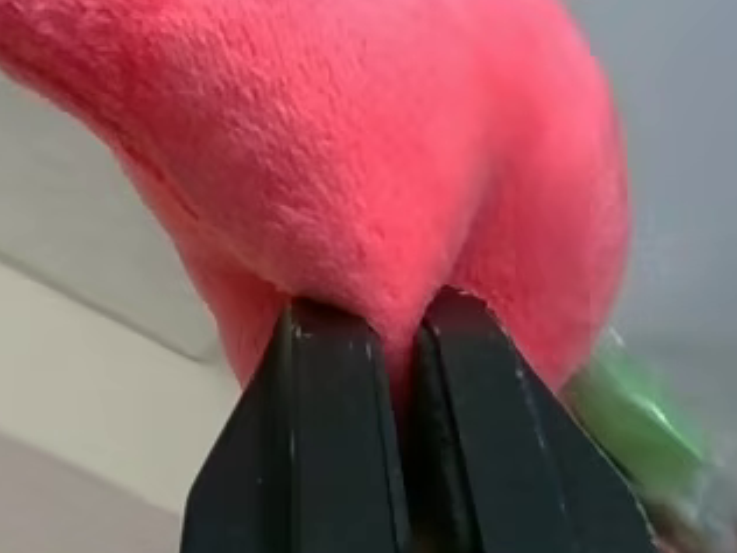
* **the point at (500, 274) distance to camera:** 10.7 cm
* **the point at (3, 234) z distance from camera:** 45.6 cm
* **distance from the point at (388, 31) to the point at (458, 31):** 1.0 cm
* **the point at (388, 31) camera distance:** 8.8 cm
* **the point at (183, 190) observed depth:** 8.7 cm
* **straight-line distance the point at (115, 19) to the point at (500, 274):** 5.1 cm
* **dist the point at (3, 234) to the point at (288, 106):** 41.6 cm
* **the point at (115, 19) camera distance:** 8.0 cm
